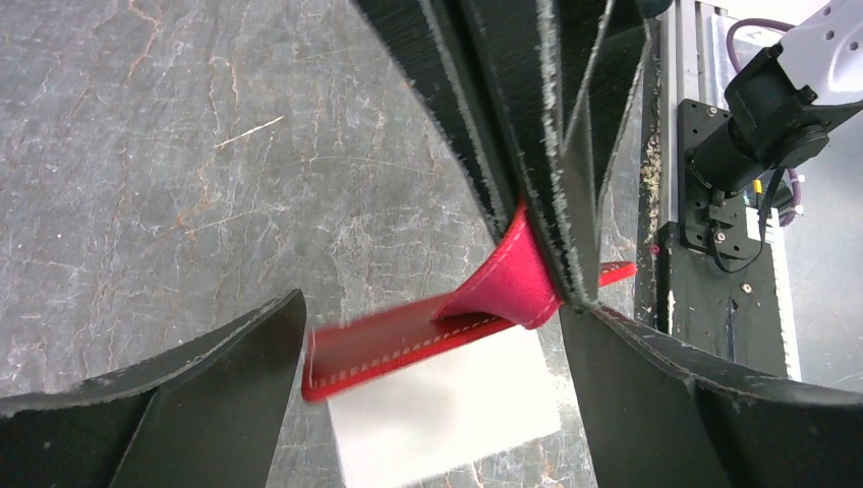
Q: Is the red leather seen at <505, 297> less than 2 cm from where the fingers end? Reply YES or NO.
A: NO
